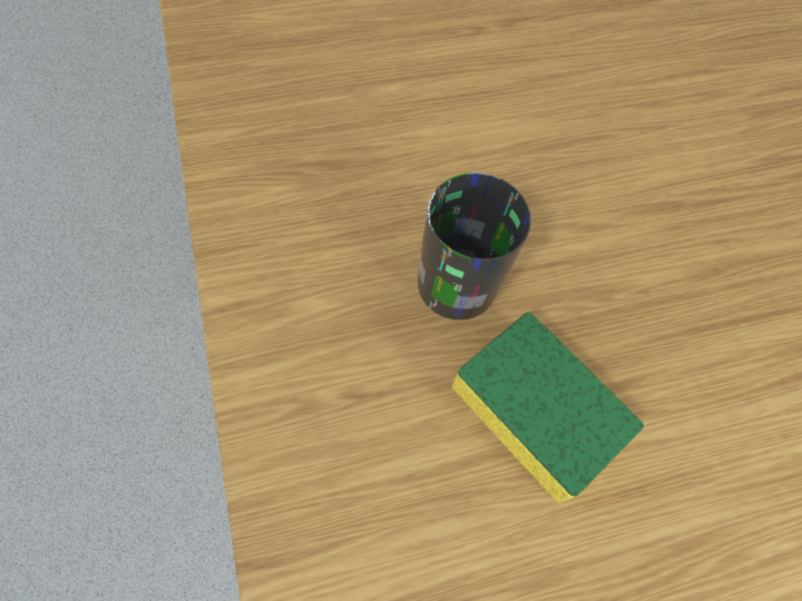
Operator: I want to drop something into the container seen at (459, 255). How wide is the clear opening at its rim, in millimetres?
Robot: 62
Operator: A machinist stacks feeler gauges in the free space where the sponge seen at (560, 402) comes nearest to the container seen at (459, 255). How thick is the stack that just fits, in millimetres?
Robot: 24
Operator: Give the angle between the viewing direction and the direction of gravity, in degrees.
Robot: 25
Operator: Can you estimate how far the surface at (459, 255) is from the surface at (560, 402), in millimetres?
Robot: 117
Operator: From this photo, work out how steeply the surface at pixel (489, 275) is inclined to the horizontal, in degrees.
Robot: 89
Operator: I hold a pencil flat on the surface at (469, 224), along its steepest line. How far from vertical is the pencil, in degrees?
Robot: 1
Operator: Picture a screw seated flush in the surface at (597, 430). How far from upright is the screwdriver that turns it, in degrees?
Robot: 0
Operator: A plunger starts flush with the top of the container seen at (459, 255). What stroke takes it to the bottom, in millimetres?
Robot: 92
